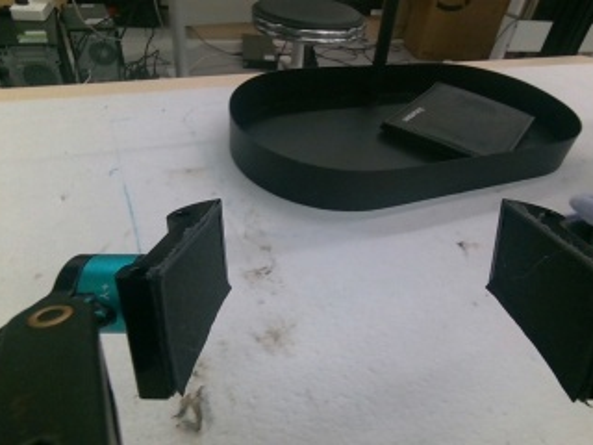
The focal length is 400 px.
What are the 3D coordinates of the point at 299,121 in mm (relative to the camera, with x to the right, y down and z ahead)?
(3, -83, 332)

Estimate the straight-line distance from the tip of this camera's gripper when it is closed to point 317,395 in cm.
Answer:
7.8

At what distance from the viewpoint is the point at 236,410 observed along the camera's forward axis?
15.4 cm

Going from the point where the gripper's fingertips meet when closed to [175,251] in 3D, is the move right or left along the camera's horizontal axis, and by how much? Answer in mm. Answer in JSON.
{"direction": "left", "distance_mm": 41}

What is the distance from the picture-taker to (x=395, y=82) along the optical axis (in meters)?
0.375

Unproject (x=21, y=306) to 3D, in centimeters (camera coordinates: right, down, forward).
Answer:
(-11.9, 3.7, 18.3)

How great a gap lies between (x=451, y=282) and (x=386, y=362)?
0.212 feet

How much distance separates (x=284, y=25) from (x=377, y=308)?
98.8 cm

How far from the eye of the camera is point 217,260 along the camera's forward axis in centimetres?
9.9

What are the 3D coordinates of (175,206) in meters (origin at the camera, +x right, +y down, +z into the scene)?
(-0.071, -0.009, 0.241)

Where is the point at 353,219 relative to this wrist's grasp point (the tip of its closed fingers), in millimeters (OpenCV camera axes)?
(17, -9, 132)

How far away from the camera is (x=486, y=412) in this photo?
0.158m

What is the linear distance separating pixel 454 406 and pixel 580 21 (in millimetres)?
1468

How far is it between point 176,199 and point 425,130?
19.3 cm

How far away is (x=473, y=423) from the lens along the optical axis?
0.505ft

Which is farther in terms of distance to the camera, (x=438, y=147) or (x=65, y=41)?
(x=65, y=41)

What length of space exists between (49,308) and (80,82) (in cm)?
163.1

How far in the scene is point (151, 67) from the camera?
74.66 inches

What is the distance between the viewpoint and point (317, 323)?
0.609 feet

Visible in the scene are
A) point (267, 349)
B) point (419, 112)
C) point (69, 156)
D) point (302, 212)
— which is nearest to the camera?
point (267, 349)

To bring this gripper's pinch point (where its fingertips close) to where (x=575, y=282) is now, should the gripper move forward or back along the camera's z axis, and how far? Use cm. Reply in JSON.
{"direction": "back", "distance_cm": 3.9}

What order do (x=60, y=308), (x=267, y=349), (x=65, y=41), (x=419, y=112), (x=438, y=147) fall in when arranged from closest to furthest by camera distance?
(x=60, y=308)
(x=267, y=349)
(x=438, y=147)
(x=419, y=112)
(x=65, y=41)

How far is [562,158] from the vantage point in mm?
302

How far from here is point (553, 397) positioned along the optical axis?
16.3 centimetres

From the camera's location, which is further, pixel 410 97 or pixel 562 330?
pixel 410 97

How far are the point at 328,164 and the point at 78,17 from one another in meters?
1.491

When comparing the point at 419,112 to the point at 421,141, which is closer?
the point at 421,141
